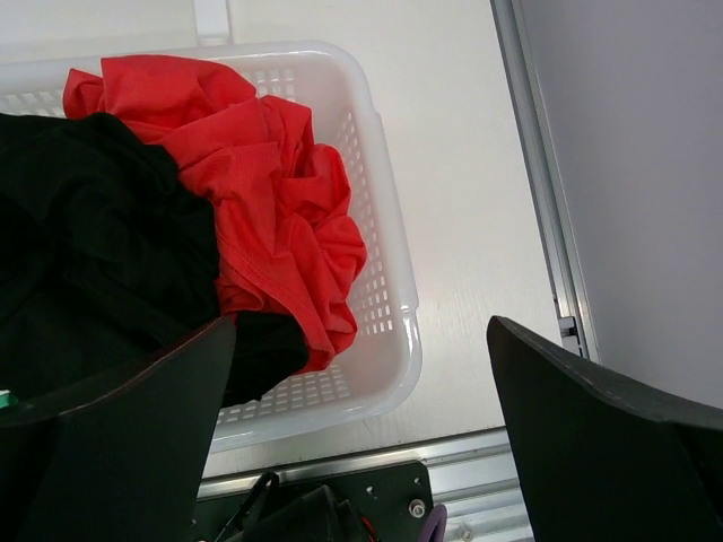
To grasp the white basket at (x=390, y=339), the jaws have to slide right.
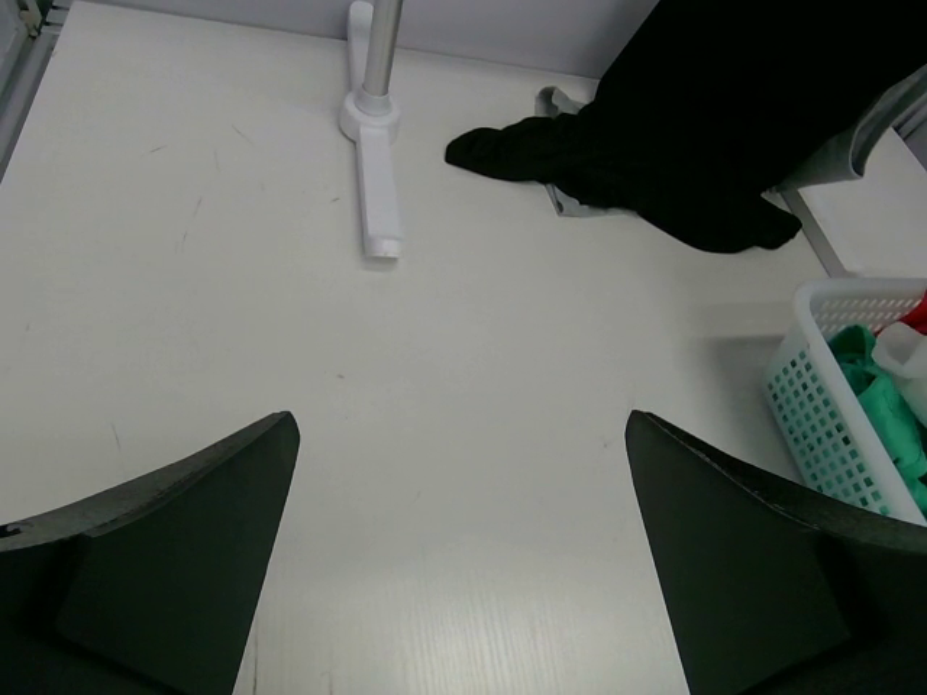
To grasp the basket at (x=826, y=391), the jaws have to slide right.
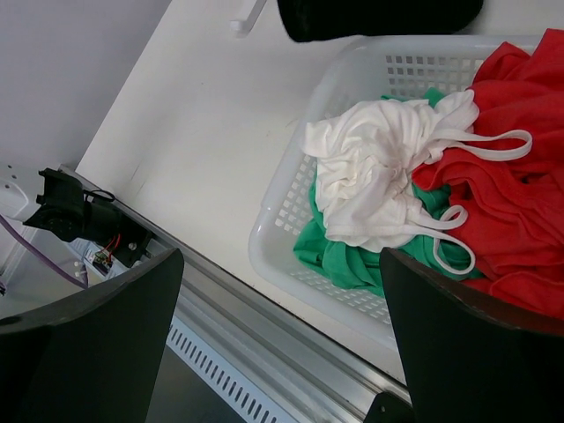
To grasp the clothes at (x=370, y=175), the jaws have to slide right.
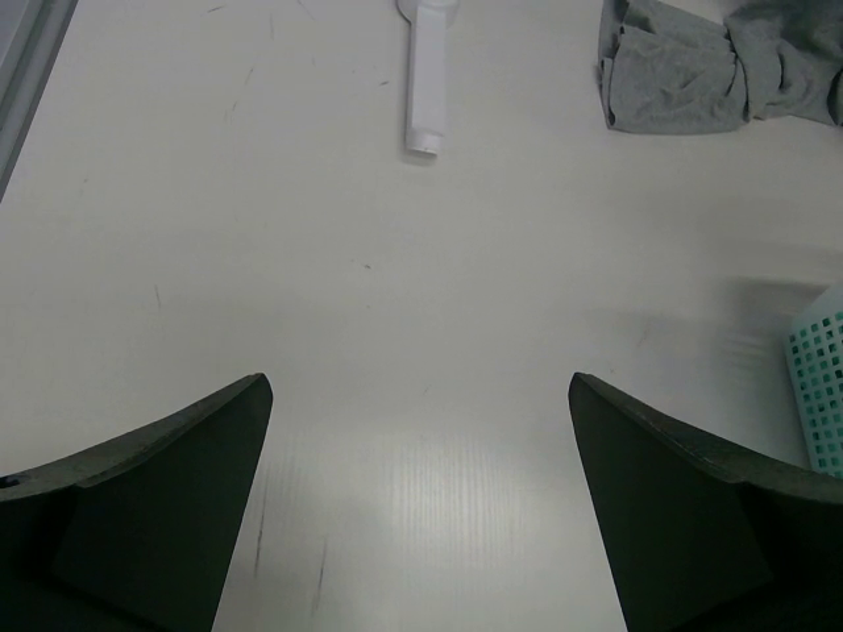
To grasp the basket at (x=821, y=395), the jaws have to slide right.
